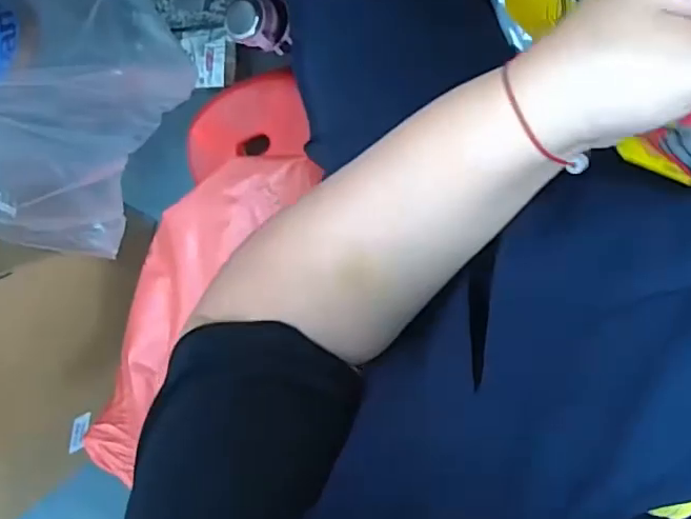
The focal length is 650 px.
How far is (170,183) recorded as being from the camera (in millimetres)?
1323

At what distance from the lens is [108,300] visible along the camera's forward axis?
1202 mm

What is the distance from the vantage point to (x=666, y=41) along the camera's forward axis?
20.8cm

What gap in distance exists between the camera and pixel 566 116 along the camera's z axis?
9.41 inches

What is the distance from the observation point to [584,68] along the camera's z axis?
227 millimetres

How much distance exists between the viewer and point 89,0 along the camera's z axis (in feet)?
2.240

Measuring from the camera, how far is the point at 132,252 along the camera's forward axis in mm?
1284
